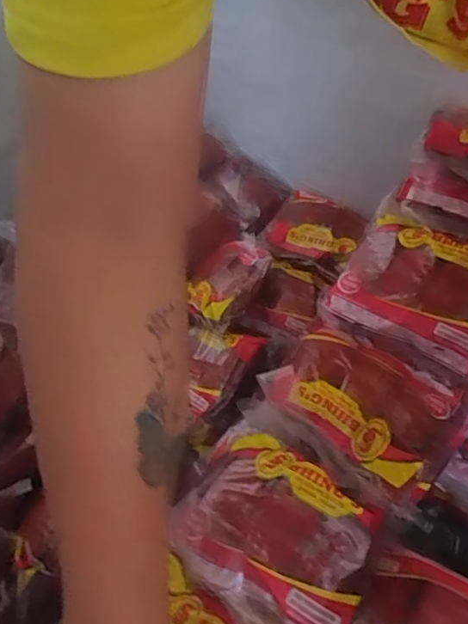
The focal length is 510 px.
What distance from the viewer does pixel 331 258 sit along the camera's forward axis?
53.3 centimetres

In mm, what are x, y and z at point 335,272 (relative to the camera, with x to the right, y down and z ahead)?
(107, -42, 532)

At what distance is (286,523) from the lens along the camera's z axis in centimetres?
31.4

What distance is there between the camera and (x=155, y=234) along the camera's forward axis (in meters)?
0.240

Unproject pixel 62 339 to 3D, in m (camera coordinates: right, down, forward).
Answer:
(-0.081, 0.013, 0.241)

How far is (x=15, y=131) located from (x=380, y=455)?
512 millimetres

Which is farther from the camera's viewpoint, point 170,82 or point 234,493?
point 234,493

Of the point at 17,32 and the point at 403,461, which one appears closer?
the point at 17,32

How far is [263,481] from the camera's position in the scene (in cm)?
33.2

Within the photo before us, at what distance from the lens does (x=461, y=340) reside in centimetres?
35.9

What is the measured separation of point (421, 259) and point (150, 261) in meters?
0.236

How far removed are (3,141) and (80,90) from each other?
41.2 centimetres

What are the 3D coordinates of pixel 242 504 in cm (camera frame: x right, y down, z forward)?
(0.5, 12.4, 32.6)

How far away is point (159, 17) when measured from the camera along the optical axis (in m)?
0.198

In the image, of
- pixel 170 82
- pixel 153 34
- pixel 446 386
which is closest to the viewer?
pixel 153 34

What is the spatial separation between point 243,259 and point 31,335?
303 millimetres

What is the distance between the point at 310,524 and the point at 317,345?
0.422 ft

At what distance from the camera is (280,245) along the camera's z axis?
0.556 m

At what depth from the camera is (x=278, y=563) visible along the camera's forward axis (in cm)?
30.3

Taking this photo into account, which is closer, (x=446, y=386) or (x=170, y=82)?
(x=170, y=82)

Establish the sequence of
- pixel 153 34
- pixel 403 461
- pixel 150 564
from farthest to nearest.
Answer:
1. pixel 403 461
2. pixel 150 564
3. pixel 153 34

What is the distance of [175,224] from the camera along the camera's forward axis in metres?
0.245

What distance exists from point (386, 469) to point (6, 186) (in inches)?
20.17
